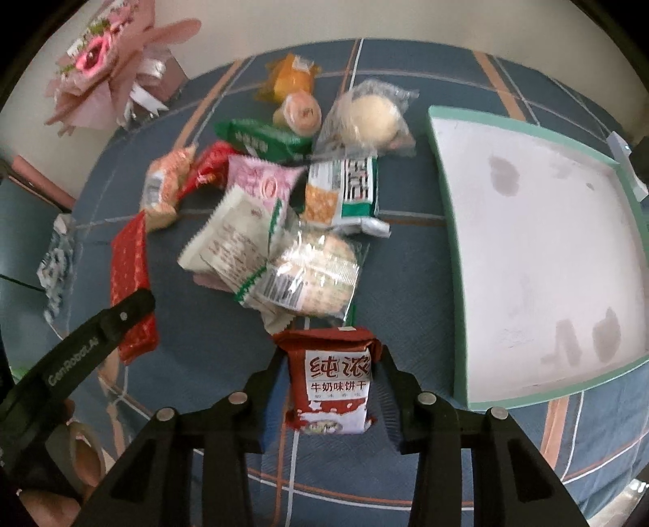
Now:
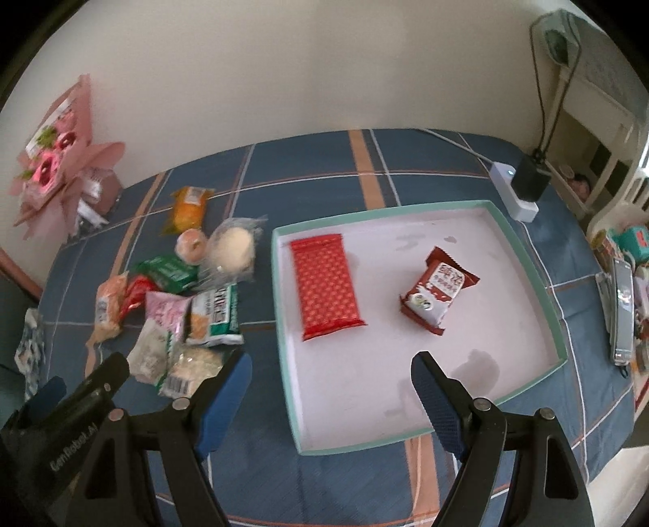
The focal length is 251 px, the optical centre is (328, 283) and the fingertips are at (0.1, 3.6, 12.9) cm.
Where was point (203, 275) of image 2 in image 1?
[325, 141]
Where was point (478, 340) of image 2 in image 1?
[611, 299]
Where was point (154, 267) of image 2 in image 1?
[244, 128]
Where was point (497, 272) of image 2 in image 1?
[622, 235]
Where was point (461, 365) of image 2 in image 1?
[600, 321]
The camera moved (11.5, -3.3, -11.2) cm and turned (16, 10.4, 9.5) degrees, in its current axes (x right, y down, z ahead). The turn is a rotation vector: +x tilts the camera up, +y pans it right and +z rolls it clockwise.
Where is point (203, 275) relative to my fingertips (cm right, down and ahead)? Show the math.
Same point in image 1: (325, 141)
Lens distortion: too large to triangulate
Estimated depth ≈ 27.4 cm
Right of the camera ≈ -15.0 cm
Down from the camera ≈ -1.0 cm
From the fingertips = (right, down, depth) - fingertips = (-15.0, -1.0, 27.4) - (0.1, 3.6, 12.9) = (-15.1, -4.6, 14.5) cm
Between the fingers? no
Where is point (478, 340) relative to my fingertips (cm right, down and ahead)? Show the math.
Same point in image 1: (611, 299)
Lens distortion: too large to triangulate
Estimated depth ≈ 22.7 cm
Right of the camera ≈ 16.0 cm
Down from the camera ≈ 6.1 cm
From the fingertips = (right, down, depth) - fingertips = (16.0, 6.1, 22.7) - (0.1, 3.6, 12.9) = (15.9, 2.5, 9.8) cm
Between the fingers? no
